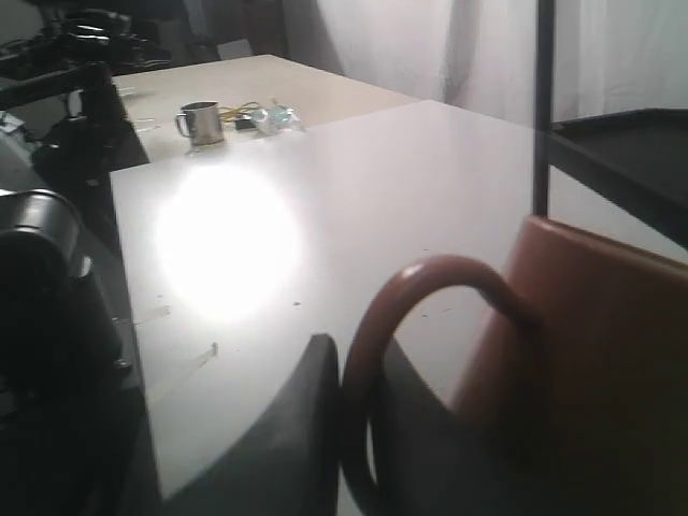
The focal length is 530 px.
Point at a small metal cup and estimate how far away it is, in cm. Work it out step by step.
Pixel: (199, 115)
Edges: (177, 128), (220, 120)
Size in pixels = √((220 - 177)² + (128 - 120)²) = 44 px
True size ≈ 9.9 cm
Distance = focal length × true size / size in pixels = 530 × 9.9 / 44 = 119.2 cm
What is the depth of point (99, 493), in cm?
39.9
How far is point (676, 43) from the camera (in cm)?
92.1
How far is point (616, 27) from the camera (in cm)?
102.4
